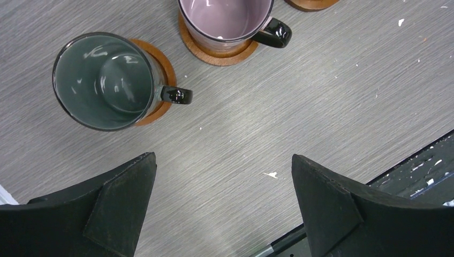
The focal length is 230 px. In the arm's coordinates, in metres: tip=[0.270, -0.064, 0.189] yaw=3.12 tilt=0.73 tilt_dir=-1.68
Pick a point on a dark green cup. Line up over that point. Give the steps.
Dark green cup: pixel (104, 80)
Spot straight below the gripper: (214, 123)
Offset right in the image: about -0.136 m
Offset up in the image: about 0.058 m
Image right, in the arm's axes = (cos(yaw), sin(yaw)) = (cos(3.12), sin(3.12)) = (-1.000, 0.022)
Image up, in the arm's axes = (-sin(yaw), cos(yaw)) = (-0.022, -1.000)
Move = offset right * image right + offset up * image up = -0.136 * (-1.000, 0.022) + 0.058 * (-0.022, -1.000) = (0.135, -0.061) m
New position = tip + move = (0.270, -0.064) + (0.135, -0.061) = (0.405, -0.125) m
Length of the move = sqrt(0.135^2 + (-0.061)^2) = 0.148 m
Already lined up (within 0.02 m)? 0.148 >= 0.02, so no
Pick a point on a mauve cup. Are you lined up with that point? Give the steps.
Mauve cup: pixel (225, 16)
Spot straight below the gripper: (214, 123)
Offset right in the image: about 0.013 m
Offset up in the image: about 0.137 m
Image right, in the arm's axes = (cos(yaw), sin(yaw)) = (cos(3.12), sin(3.12)) = (-1.000, 0.022)
Image up, in the arm's axes = (-sin(yaw), cos(yaw)) = (-0.022, -1.000)
Move = offset right * image right + offset up * image up = 0.013 * (-1.000, 0.022) + 0.137 * (-0.022, -1.000) = (-0.016, -0.137) m
New position = tip + move = (0.270, -0.064) + (-0.016, -0.137) = (0.254, -0.201) m
Length of the move = sqrt((-0.016)^2 + (-0.137)^2) = 0.138 m
Lined up (within 0.02 m)? 0.138 >= 0.02, so no
